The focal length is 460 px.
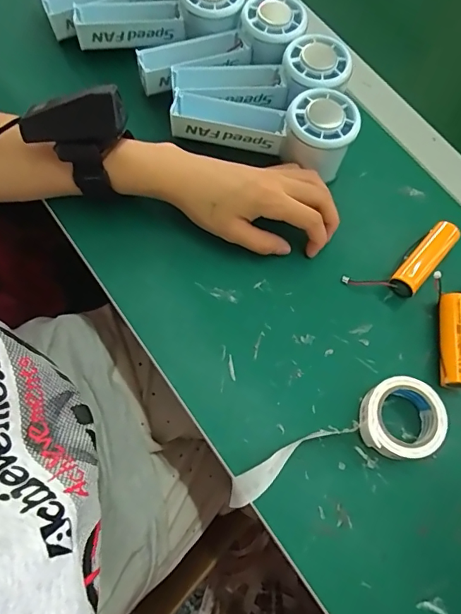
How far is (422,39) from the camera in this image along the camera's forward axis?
40.35 inches

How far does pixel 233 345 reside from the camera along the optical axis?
353 mm

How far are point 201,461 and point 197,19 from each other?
442 mm

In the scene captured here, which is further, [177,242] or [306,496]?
[177,242]

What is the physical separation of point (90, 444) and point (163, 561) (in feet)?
0.826

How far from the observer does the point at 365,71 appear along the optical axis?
0.460m

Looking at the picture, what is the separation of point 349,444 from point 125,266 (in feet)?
0.714

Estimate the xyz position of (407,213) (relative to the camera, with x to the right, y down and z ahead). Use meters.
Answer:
(0.156, -0.083, 0.407)

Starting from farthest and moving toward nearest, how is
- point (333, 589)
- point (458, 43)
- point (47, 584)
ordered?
point (458, 43) > point (333, 589) > point (47, 584)

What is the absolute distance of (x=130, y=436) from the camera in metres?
0.480

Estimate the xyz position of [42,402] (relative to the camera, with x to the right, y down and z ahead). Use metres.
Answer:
(-0.119, 0.061, 0.294)

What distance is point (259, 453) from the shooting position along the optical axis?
1.073 ft

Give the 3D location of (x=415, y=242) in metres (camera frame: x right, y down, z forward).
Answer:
(0.158, -0.055, 0.393)

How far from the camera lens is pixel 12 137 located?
34.4 cm

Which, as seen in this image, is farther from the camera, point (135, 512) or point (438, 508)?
point (135, 512)

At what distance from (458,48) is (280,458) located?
40.45 inches

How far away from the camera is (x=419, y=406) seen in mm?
339

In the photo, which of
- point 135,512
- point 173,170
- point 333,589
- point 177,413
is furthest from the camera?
point 177,413

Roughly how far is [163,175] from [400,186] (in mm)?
212

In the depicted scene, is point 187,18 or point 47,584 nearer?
point 47,584

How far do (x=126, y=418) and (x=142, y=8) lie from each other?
1.291ft

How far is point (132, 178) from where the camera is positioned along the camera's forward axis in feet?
1.167

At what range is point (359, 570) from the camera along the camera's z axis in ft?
0.989
